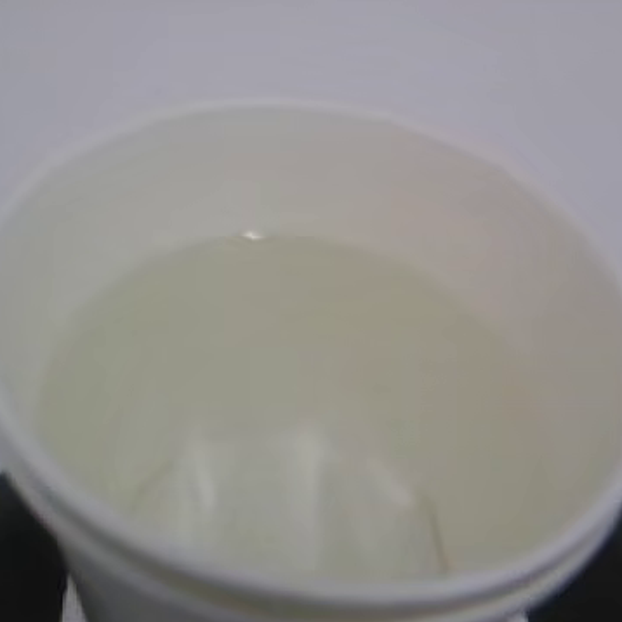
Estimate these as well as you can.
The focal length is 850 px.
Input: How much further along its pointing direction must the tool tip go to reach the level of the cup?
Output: 1.8 cm
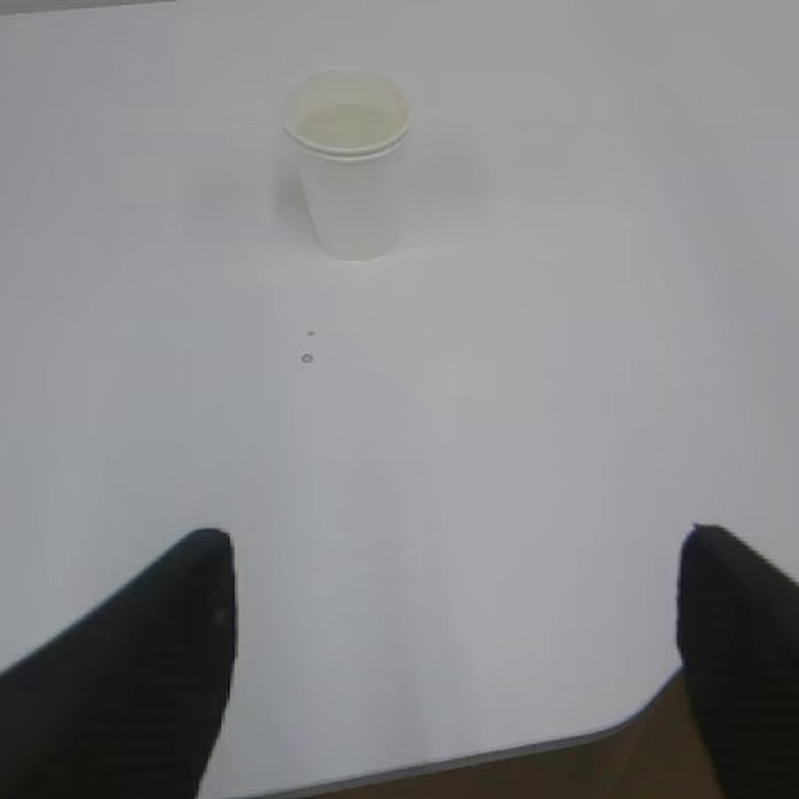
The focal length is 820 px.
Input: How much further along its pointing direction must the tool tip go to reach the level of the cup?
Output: 38.2 cm
